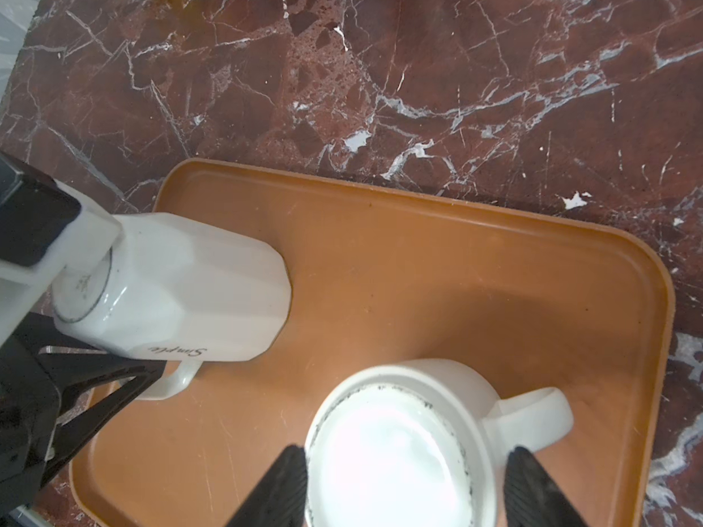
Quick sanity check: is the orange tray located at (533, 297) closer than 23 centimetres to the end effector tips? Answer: Yes
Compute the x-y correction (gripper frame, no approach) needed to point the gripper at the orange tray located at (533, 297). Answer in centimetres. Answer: Right: 8 centimetres, down: 4 centimetres
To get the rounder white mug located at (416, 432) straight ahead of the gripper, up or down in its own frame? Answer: Down
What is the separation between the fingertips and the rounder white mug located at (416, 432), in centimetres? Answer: About 5 centimetres
